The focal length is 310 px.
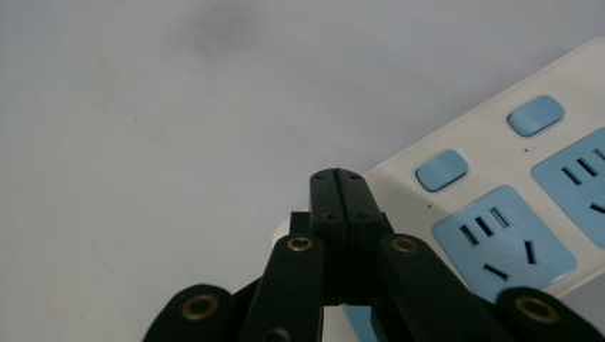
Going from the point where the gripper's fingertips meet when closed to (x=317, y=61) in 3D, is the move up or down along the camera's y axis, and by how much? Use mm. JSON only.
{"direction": "up", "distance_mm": 71}

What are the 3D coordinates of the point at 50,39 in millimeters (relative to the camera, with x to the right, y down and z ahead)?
(-202, -106, 247)

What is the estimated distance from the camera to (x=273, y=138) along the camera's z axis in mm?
172

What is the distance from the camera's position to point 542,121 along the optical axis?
0.117 metres

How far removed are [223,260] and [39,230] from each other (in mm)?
126

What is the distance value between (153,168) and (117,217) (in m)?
0.034

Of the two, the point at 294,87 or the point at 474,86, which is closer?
the point at 474,86

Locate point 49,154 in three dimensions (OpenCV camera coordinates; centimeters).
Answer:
(-17.0, -1.1, 20.7)

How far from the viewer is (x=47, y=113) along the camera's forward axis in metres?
0.221

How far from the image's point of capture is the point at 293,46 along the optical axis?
7.48 inches

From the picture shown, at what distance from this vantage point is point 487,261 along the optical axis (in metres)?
0.106

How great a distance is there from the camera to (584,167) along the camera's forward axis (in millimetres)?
110

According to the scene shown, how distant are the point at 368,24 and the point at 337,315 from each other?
161mm

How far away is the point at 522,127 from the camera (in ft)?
0.387

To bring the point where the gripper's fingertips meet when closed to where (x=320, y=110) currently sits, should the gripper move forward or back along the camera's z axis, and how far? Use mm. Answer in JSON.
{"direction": "forward", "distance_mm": 59}

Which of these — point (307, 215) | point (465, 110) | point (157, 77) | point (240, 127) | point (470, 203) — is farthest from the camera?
point (157, 77)

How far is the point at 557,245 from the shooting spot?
0.103m

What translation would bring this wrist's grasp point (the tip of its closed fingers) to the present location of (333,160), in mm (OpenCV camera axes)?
(7, -12, 48)

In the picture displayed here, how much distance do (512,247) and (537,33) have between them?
4.80 inches

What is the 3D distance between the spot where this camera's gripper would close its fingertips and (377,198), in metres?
0.023

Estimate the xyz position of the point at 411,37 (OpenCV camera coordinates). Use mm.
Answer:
(62, -75, 174)

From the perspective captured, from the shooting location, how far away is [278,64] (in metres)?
0.188

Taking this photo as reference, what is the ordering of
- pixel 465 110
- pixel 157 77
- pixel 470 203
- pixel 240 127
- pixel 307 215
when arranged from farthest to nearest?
pixel 157 77, pixel 240 127, pixel 465 110, pixel 470 203, pixel 307 215

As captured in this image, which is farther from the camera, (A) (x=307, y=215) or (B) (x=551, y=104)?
(B) (x=551, y=104)

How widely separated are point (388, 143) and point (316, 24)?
91 mm

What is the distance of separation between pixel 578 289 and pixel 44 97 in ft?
1.087

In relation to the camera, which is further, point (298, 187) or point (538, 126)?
point (298, 187)
